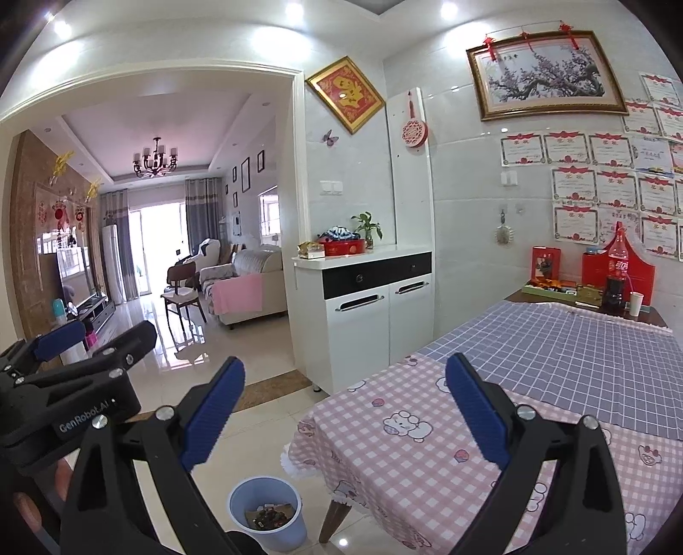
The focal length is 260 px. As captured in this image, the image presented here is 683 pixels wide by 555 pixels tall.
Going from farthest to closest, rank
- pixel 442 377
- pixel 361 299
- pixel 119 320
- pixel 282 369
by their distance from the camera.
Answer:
pixel 119 320
pixel 282 369
pixel 361 299
pixel 442 377

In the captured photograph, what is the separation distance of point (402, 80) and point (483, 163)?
0.99m

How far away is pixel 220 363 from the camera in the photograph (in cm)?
202.8

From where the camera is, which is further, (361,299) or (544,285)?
(361,299)

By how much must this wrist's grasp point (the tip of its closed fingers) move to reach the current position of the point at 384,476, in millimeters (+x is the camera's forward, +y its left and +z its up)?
(152, -54, -218)

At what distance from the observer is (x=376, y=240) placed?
1699mm

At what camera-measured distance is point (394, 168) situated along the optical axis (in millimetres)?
1841

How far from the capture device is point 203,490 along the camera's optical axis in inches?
30.72

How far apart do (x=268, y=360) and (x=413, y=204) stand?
5.537ft

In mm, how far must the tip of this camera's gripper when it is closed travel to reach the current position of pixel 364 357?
1419

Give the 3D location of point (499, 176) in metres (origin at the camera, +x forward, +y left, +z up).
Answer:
(1.249, -0.910, 0.643)

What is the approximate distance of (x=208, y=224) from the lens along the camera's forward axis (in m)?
5.39

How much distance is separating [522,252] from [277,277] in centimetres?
247.1

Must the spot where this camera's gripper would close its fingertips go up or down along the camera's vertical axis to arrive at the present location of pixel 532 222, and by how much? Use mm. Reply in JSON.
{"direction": "up", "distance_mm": 389}

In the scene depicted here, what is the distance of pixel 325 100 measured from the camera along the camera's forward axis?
1426mm

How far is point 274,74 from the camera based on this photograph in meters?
1.20

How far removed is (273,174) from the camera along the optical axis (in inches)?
119.34

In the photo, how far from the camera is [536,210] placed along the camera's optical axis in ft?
3.66

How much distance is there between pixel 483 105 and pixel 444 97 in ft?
1.06

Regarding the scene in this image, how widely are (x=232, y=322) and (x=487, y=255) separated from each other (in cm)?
256.5

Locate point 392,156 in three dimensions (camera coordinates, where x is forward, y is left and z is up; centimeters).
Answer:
(183.0, -37.2, 99.9)

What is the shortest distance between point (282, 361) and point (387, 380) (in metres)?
1.70

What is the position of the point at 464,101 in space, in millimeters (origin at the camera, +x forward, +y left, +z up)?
(1261, -779, 1190)

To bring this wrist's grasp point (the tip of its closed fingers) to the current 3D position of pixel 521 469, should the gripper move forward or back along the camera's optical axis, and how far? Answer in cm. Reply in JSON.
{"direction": "back", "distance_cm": 8.5}

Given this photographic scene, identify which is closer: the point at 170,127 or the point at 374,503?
the point at 374,503

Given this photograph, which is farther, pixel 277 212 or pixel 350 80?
pixel 277 212

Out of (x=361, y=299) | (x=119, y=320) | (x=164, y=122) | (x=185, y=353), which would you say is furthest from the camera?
(x=119, y=320)
